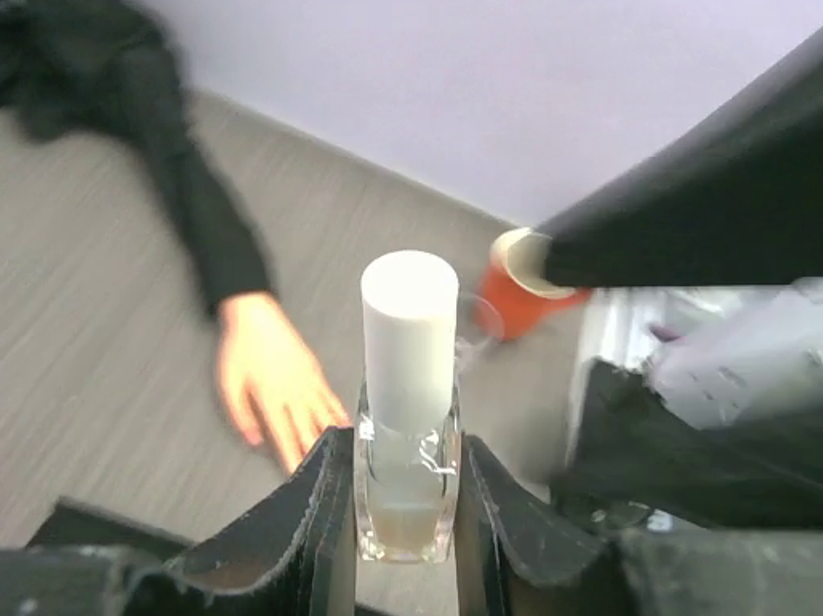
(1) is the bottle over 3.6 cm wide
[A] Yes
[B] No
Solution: B
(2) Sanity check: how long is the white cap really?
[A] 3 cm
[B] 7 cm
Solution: A
